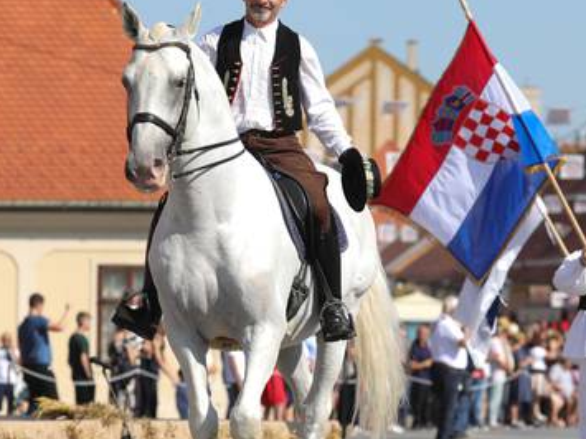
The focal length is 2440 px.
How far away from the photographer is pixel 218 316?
1232 centimetres

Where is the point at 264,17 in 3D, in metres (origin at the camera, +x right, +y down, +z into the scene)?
(-0.15, -1.11, 13.45)

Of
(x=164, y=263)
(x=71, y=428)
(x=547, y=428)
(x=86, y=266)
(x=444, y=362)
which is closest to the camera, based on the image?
(x=164, y=263)

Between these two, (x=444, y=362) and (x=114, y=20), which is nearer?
(x=444, y=362)

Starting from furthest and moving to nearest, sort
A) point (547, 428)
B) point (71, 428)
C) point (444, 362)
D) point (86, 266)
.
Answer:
1. point (86, 266)
2. point (547, 428)
3. point (444, 362)
4. point (71, 428)

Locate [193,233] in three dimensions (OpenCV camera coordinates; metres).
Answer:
(-0.50, 0.07, 12.26)

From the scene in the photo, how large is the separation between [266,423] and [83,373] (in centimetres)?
1287

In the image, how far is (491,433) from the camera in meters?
40.1

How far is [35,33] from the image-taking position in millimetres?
54687

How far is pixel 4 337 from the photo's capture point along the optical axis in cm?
3800

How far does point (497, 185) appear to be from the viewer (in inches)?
839

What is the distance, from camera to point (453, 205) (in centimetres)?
2154

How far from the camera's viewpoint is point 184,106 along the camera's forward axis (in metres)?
12.1

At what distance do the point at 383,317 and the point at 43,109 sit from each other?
38.6 meters

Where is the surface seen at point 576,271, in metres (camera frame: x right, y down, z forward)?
(2.06, 0.38, 17.69)

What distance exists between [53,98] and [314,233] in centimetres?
4095

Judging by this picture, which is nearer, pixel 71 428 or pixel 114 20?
pixel 71 428

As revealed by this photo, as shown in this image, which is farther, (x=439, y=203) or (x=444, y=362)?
(x=444, y=362)

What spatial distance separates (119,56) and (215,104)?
43.0 meters

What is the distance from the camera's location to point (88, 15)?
2168 inches

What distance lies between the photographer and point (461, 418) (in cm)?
3313

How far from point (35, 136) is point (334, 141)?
39620 millimetres

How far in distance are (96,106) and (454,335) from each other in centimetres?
2371
